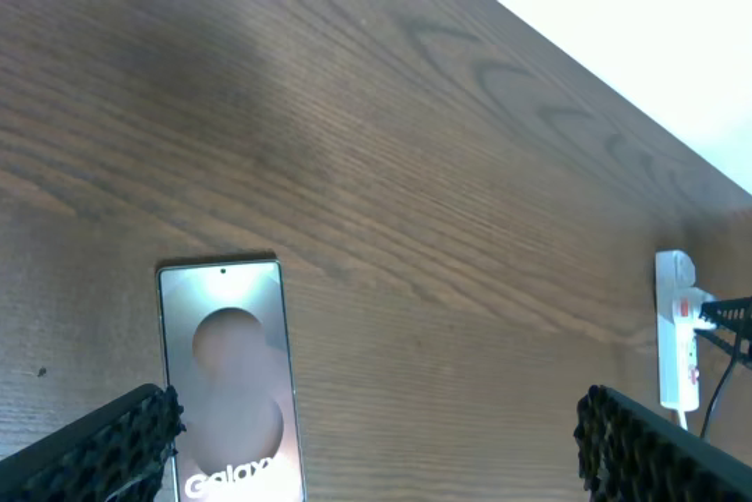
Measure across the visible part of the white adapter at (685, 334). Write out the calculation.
Physical size ≈ 20.3 cm
Edge pixels: (685, 254), (685, 410)
Size in the image = 410 - 254 = 156 px
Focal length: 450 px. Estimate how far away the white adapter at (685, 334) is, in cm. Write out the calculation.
Distance = focal length · physical size / size in the image = 450 · 20.3 / 156 = 58.6 cm
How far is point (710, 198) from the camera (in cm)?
76.8
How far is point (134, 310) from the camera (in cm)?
26.6
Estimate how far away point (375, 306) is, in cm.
35.9
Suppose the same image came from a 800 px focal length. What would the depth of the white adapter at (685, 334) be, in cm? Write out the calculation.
Distance = focal length · physical size / size in the image = 800 · 20.3 / 156 = 104.1 cm
